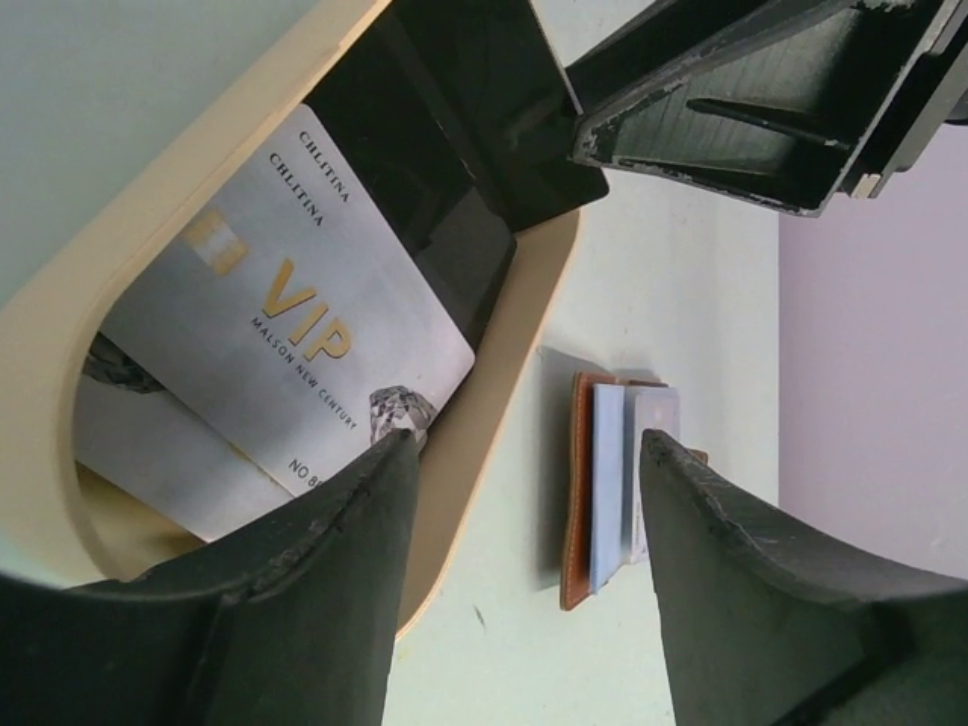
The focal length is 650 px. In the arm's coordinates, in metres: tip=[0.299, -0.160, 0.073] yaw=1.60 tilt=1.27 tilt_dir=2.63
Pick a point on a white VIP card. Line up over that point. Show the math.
White VIP card: at (283, 321)
Going straight down, the gripper lands at: (319, 438)
Gap right in the picture ≈ -0.035 m
Gap up in the picture ≈ 0.027 m
Picture right, in the arm's axes = (cos(yaw), sin(yaw)) = (cos(1.60), sin(1.60)) = (-0.029, 1.000)
Picture up, in the arm's axes = (-sin(yaw), cos(yaw)) = (-1.000, -0.029)
Move = gap right × picture right + gap up × picture up = -0.035 × (-0.029, 1.000) + 0.027 × (-1.000, -0.029) = (-0.026, -0.036) m
New position = tip + move = (0.299, -0.160) + (-0.026, -0.036) = (0.273, -0.196) m
Distance to move = √((-0.026)² + (-0.036)²) = 0.044 m
Lined up to begin with (within 0.02 m)? 0.044 ≥ 0.02, so no
